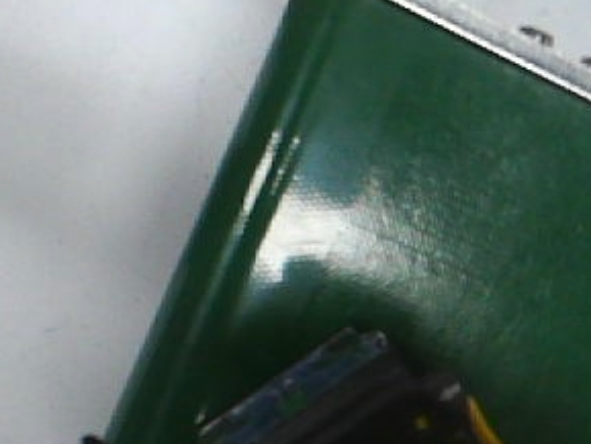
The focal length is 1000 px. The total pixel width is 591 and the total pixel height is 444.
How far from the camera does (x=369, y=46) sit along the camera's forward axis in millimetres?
172

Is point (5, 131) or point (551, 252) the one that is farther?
point (5, 131)

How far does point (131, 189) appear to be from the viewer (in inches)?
9.32

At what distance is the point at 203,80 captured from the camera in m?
0.238

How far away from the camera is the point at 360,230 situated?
0.573 ft

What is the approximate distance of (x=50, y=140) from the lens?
0.765 feet

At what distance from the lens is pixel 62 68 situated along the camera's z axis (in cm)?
23.3

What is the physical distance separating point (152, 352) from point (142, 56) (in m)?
0.085

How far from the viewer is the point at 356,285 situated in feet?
0.574

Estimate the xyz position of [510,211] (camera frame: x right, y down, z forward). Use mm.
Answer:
(39, -2, 178)

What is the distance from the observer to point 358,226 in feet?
0.572

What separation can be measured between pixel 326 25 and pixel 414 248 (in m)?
0.041

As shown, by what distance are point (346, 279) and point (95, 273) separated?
0.272 ft

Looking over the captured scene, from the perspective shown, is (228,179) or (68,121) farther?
(68,121)

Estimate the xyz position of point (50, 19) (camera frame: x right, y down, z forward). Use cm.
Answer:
(-5.4, -4.5, 23.2)

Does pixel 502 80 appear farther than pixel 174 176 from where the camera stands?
No

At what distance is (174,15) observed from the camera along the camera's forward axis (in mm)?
236

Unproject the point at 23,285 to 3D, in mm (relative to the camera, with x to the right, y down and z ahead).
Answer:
(-62, 15, 234)

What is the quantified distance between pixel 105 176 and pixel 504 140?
10.0 cm

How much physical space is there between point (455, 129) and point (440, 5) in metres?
0.021

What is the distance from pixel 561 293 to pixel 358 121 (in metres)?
0.049
